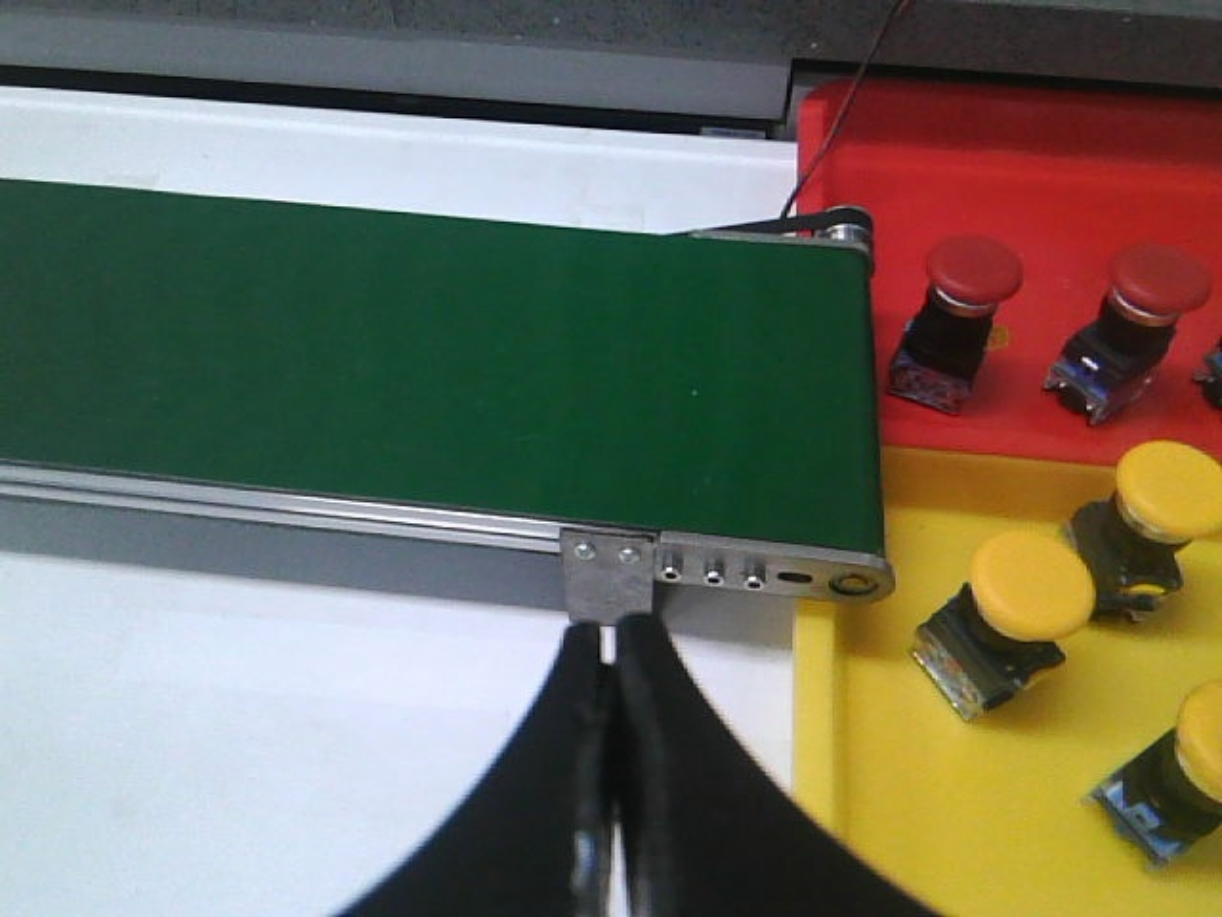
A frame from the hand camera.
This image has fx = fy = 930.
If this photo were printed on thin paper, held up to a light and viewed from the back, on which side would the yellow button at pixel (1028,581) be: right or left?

Left.

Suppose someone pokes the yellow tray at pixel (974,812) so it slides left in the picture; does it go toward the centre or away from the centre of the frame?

Toward the centre.

